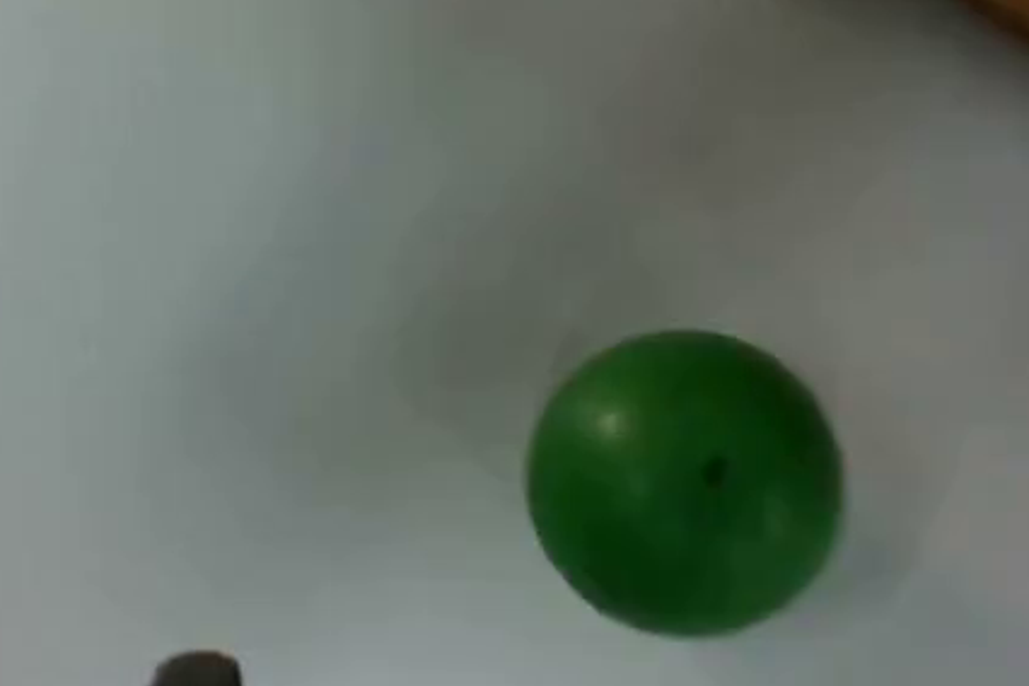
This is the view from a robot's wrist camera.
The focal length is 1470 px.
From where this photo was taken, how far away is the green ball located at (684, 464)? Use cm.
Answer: Somewhere near 19.6 cm.
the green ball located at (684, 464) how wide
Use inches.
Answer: 1.7 in or so.
